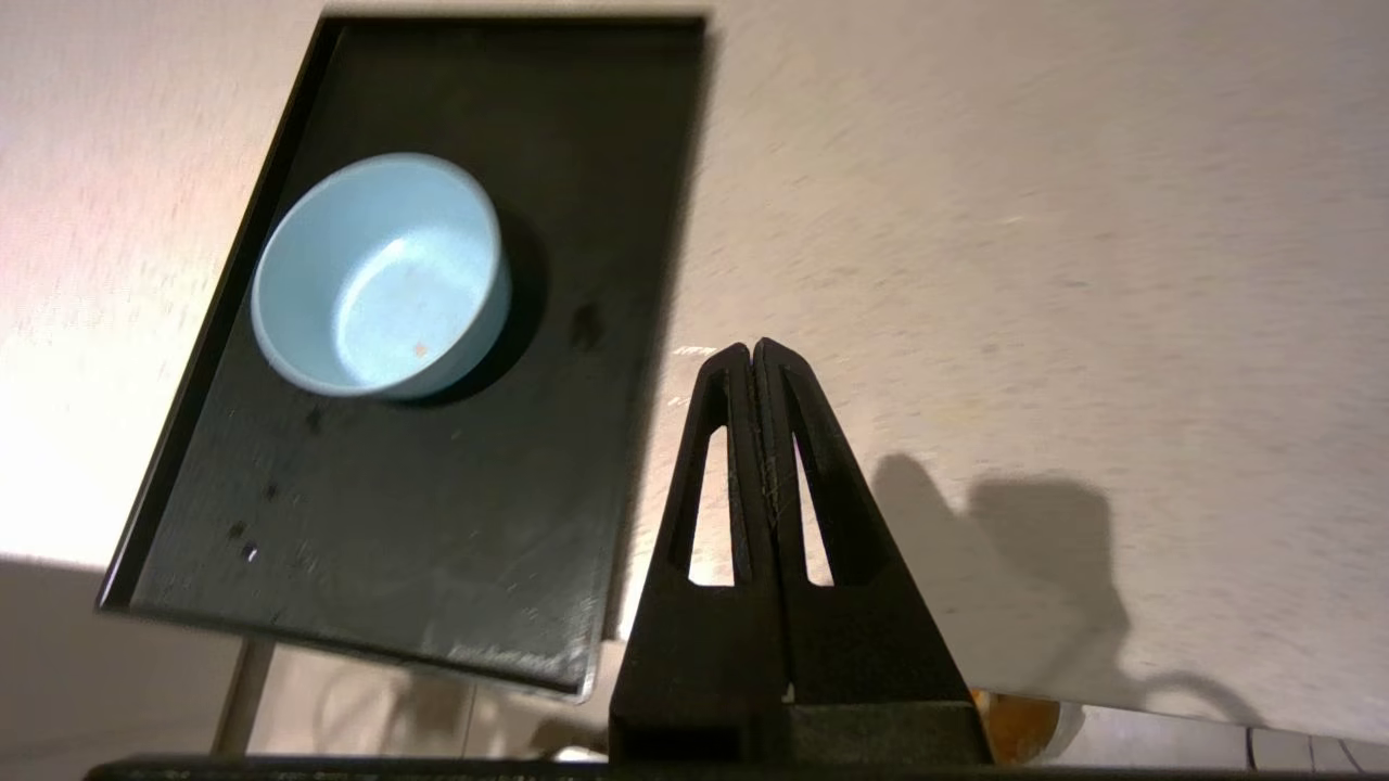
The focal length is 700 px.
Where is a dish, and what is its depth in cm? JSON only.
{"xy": [380, 278], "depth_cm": 37.8}
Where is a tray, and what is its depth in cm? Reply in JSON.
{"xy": [433, 510], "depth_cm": 33.2}
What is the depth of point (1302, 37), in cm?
36.4
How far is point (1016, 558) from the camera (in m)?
0.298
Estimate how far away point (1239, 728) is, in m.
0.268
